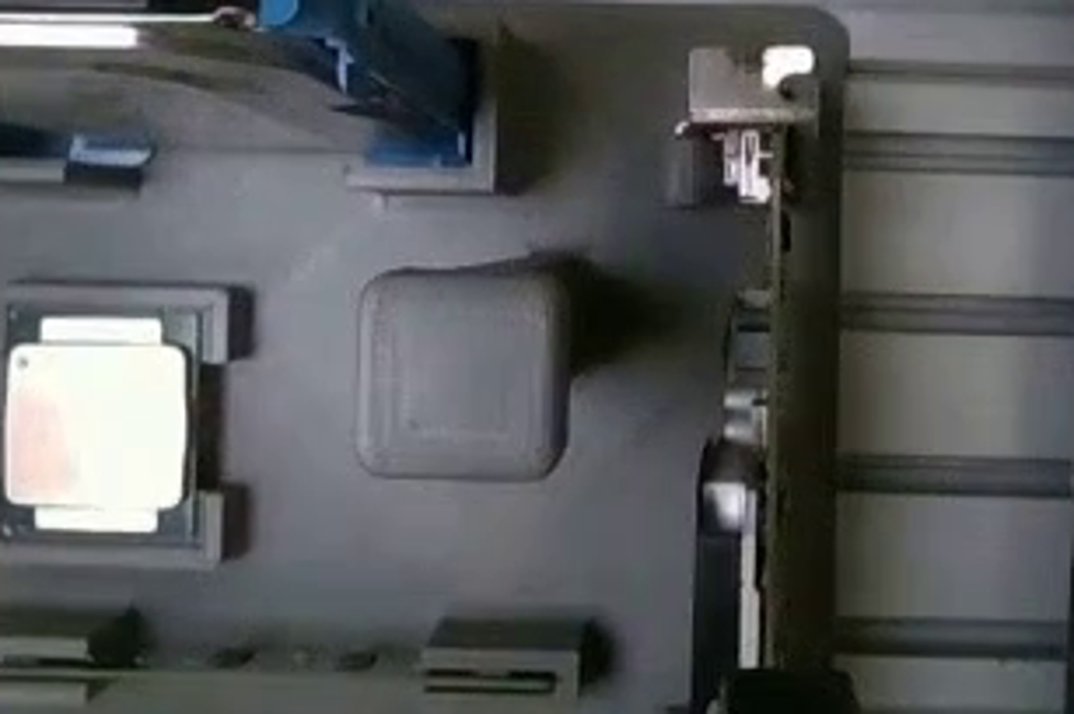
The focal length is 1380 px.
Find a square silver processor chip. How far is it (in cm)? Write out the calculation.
Location: (96, 411)
Edges: (96, 341), (96, 530)
Apparent size = 530 - 341 = 189 px
True size ≈ 4.4 cm
Distance from the camera = focal length · true size / apparent size = 1380 · 4.4 / 189 = 32.1 cm
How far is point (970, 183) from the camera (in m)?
0.336
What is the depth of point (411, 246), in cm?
33.0
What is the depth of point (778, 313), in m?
0.258
